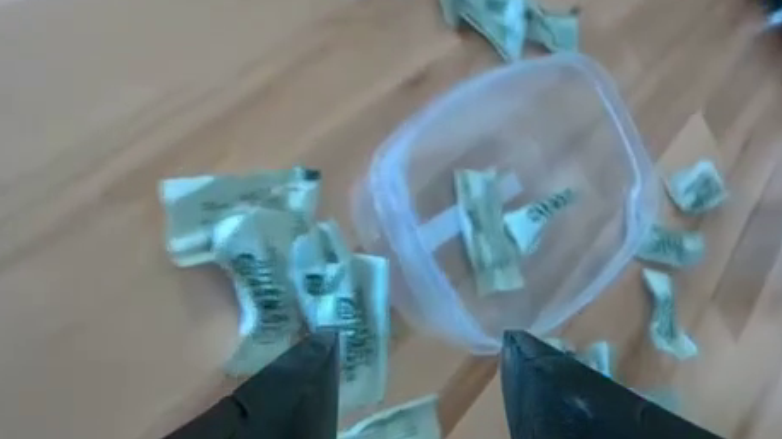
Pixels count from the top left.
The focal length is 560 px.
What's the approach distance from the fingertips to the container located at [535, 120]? 20.8 centimeters
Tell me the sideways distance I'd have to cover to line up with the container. right: 7.4 centimeters
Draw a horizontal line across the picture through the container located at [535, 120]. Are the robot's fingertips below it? yes
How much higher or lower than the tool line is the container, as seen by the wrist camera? up: 2.7 centimeters
